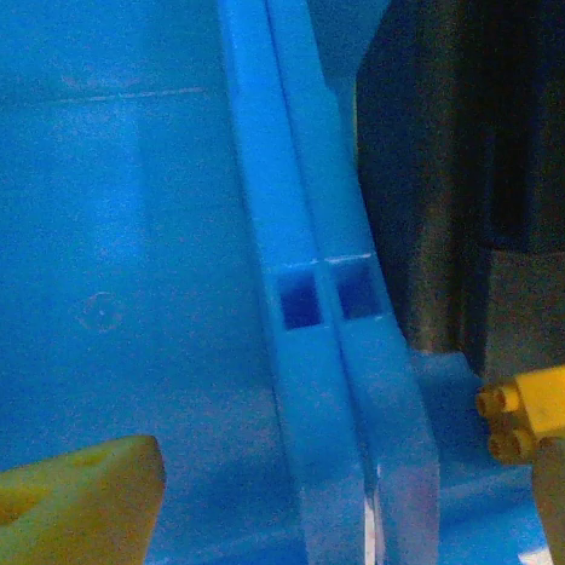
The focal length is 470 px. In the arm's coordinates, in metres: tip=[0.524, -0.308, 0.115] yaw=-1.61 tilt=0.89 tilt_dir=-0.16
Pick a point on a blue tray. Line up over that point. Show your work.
Blue tray: at (165, 266)
Spot straight below the gripper: (345, 462)
Offset right in the picture ~ -0.064 m
Offset up in the picture ~ 0.083 m
Picture right, in the arm's axes = (cos(yaw), sin(yaw)) = (cos(-1.61), sin(-1.61)) = (-0.039, -0.999)
Picture up, in the arm's axes = (-sin(yaw), cos(yaw)) = (0.999, -0.039)
Move = offset right * picture right + offset up * picture up = -0.064 * (-0.039, -0.999) + 0.083 * (0.999, -0.039) = (0.085, 0.061) m
New position = tip + move = (0.524, -0.308) + (0.085, 0.061) = (0.609, -0.247) m
Distance to move = sqrt(0.085**2 + 0.061**2) = 0.105 m
Lined up before moving (within 0.02 m)? 0.105 >= 0.02, so no
